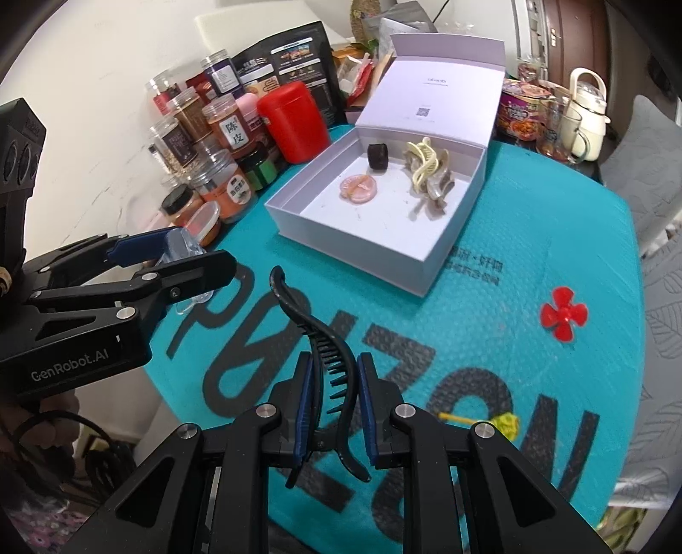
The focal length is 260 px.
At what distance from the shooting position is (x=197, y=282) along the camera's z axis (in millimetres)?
104

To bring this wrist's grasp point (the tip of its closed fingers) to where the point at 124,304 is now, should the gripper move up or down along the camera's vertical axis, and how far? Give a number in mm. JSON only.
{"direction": "up", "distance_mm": 31}

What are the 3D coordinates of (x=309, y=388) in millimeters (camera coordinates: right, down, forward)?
(-9, 35, 90)

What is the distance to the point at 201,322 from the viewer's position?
0.323 m

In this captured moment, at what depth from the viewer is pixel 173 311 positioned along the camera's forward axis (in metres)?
0.354

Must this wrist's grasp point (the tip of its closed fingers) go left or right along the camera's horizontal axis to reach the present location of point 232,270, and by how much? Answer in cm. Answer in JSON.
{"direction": "left", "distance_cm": 5.3}

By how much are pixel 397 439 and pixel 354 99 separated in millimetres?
567

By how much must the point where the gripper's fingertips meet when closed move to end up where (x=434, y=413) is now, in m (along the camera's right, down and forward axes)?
(0.085, 0.070, 0.069)

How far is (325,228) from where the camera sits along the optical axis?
0.273m

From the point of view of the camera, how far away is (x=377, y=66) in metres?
0.388

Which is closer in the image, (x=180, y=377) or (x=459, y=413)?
(x=459, y=413)

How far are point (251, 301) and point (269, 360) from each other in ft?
0.286

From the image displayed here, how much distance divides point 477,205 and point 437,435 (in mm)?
325

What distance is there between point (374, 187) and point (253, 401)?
31.4 centimetres

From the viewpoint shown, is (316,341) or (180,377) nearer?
(316,341)

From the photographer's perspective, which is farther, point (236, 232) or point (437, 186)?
point (236, 232)

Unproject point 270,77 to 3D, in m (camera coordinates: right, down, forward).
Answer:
(-0.134, -0.439, 0.396)

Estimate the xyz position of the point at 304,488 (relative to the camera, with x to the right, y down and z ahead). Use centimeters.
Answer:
(-2.7, 17.7, 18.6)

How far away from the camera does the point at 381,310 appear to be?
10.40 inches

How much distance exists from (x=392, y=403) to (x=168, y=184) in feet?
1.854

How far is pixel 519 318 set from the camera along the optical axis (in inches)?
8.44

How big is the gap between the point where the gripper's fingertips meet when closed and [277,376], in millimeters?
150

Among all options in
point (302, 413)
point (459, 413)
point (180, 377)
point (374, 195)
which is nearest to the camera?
point (302, 413)

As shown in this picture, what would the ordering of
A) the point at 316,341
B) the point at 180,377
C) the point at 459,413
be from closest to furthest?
1. the point at 316,341
2. the point at 459,413
3. the point at 180,377

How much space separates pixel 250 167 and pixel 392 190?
256mm

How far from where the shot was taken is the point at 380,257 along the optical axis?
25.1 centimetres

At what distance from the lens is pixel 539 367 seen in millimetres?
184
